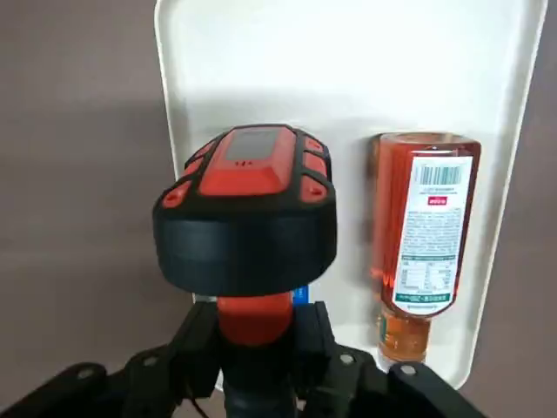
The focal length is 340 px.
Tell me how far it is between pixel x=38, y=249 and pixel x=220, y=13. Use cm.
26.7 cm
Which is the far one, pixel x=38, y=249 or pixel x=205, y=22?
Pixel x=38, y=249
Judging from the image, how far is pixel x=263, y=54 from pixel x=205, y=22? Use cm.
4.6 cm
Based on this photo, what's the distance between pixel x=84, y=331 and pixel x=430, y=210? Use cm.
34.9 cm
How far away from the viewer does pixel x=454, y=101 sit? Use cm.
25.1 cm
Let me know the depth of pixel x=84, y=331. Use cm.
34.5 cm
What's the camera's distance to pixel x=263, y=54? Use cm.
24.6 cm
